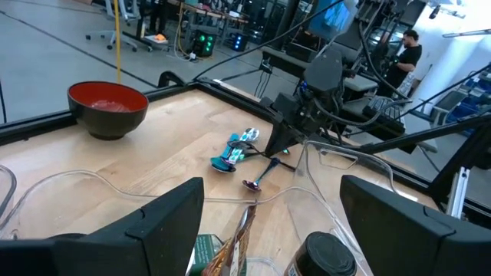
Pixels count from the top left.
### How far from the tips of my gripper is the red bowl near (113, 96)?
Around 41.2 cm, I'd say.

